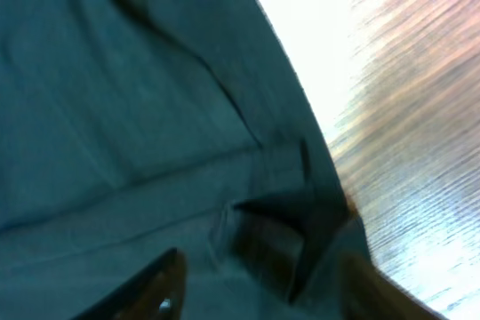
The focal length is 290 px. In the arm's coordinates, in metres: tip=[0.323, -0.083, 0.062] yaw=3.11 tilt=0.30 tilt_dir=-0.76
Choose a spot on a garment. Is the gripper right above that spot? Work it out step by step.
Garment: pixel (148, 128)
Spot straight below the gripper: (287, 197)
Gap right in the image ~ -0.082 m
Gap up in the image ~ 0.035 m
Image right, in the arm's axes = (cos(yaw), sin(yaw)) = (cos(3.11), sin(3.11)) = (-1.000, 0.032)
Image up, in the arm's axes = (-sin(yaw), cos(yaw)) = (-0.032, -1.000)
Move = gap right * image right + gap up * image up = -0.082 * (-1.000, 0.032) + 0.035 * (-0.032, -1.000) = (0.081, -0.038) m
Goal = tip + move = (0.323, -0.083) + (0.081, -0.038) = (0.404, -0.121) m
Length of the move = sqrt(0.081**2 + (-0.038)**2) = 0.089 m
Lined up (within 0.02 m)? 0.089 >= 0.02, so no
